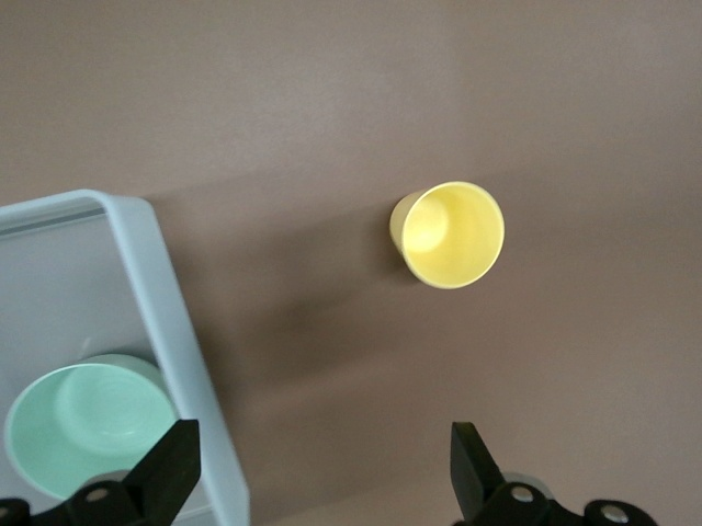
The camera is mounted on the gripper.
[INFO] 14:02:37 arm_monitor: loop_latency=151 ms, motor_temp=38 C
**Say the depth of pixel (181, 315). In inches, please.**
13.5

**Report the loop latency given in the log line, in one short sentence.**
The loop latency is 151 ms.

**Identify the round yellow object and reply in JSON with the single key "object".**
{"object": "cup"}

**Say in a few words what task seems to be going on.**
Possibly putting tableware into a bin

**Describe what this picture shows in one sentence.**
A yellow cup sits on a brownish surface beside a pale bluish-grey bin holding a mint-green bowl-like container, with two black gripper fingers at the bottom edge.

